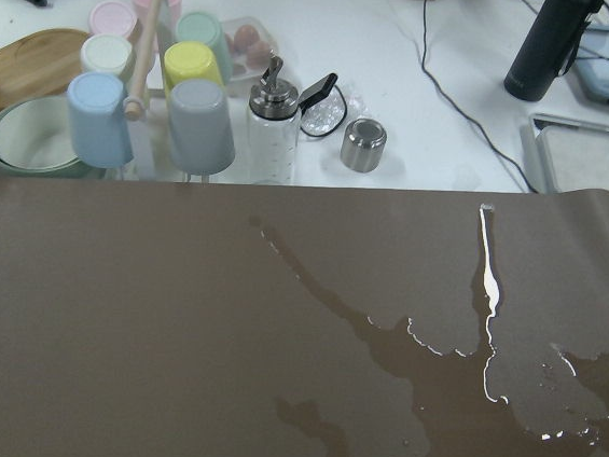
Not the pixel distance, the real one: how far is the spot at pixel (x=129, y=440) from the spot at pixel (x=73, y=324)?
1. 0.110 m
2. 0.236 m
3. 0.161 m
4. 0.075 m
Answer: 1.
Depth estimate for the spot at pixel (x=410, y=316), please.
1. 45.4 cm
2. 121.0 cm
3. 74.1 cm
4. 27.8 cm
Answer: 1.
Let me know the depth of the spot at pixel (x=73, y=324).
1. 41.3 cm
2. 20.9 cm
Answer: 1.
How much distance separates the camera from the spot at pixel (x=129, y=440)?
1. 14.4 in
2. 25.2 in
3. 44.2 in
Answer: 1.
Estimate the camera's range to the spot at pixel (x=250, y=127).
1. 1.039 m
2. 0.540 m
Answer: 2.
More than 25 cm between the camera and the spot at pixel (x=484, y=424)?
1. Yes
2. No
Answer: 1.
